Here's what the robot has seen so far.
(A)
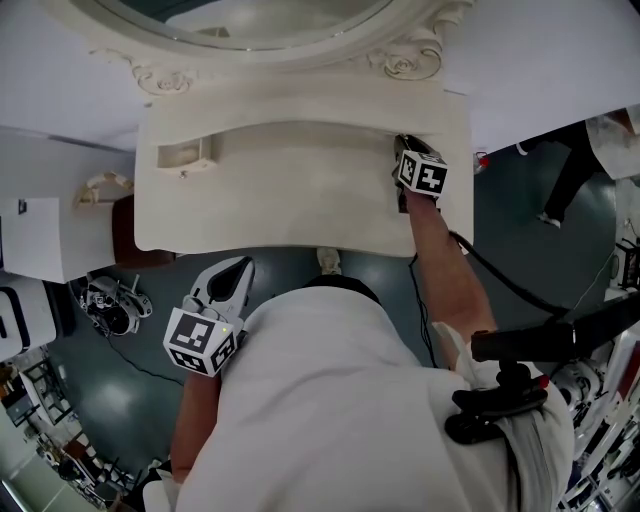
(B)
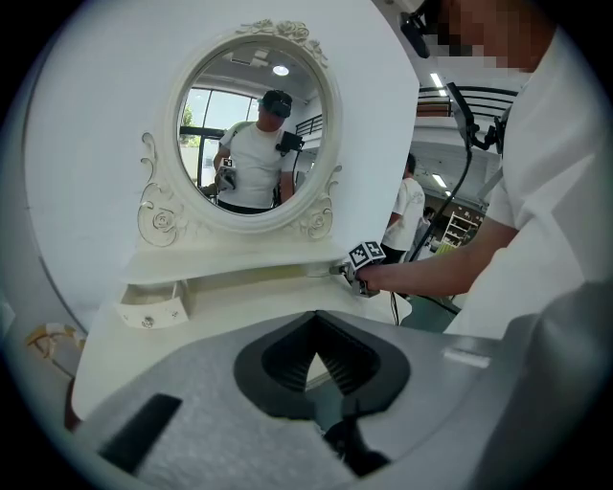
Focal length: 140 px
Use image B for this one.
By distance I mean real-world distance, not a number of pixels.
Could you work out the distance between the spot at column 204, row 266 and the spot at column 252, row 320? 7.3 in.
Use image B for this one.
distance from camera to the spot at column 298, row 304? 15.9 in.
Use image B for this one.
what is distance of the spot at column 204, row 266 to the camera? 12.7 in.
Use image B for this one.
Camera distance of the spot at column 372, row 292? 15.2 in.
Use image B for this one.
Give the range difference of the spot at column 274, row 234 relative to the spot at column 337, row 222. -6.5 in.
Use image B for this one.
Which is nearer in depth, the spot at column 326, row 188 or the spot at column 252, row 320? The spot at column 252, row 320.
